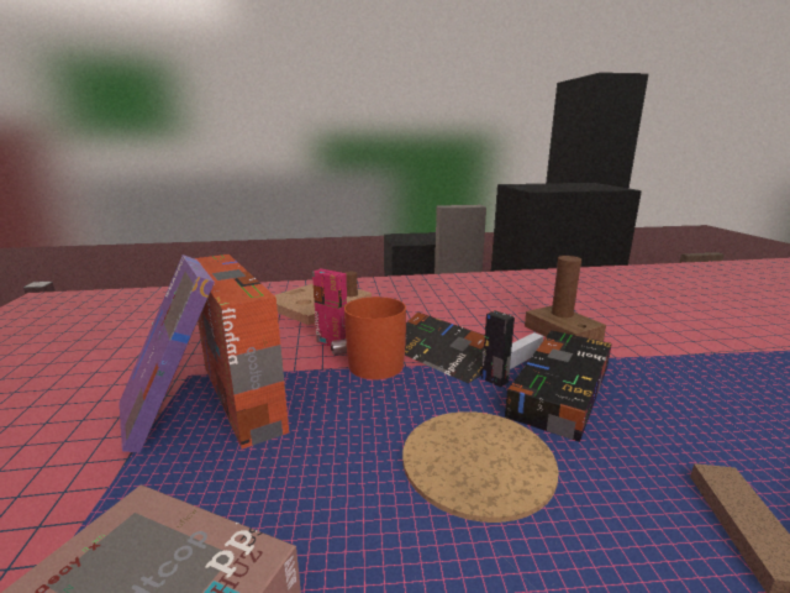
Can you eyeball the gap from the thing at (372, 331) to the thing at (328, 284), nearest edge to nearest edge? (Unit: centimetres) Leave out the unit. 2.4
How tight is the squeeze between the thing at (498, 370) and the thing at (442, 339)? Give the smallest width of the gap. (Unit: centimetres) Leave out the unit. 0.4
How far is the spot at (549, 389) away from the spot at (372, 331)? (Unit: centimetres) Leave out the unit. 14.8
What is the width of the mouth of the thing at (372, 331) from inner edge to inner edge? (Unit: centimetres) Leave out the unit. 5.3
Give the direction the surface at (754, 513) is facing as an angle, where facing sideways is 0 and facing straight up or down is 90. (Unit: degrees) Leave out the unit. 90
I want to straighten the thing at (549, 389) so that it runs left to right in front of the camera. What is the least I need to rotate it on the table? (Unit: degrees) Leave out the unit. 58
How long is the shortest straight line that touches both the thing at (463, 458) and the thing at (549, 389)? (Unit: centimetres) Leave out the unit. 0.6
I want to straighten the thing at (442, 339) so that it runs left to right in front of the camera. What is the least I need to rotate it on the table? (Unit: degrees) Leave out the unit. 45
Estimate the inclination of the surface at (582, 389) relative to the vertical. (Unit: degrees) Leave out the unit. 90
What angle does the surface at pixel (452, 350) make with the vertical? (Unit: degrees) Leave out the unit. 70
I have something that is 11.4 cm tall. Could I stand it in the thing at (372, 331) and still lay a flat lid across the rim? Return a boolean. false
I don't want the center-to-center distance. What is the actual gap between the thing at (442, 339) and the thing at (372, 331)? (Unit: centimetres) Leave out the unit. 0.9
